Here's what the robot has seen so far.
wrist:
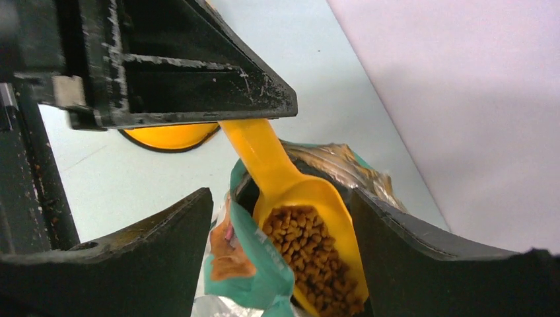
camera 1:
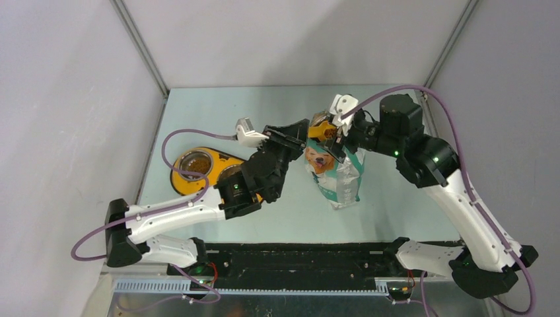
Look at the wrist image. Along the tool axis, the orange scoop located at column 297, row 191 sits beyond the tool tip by 0.6 cm.
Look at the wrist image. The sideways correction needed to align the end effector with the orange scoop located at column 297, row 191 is 0.9 cm to the right.
